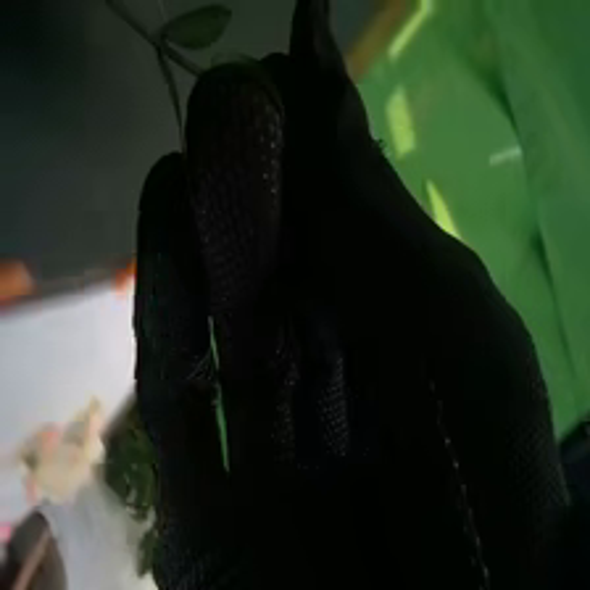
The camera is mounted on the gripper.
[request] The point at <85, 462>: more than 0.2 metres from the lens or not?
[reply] yep
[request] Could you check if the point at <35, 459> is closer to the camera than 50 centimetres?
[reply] yep
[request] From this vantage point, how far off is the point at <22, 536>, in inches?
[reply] 74.4
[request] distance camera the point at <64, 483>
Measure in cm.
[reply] 29.2
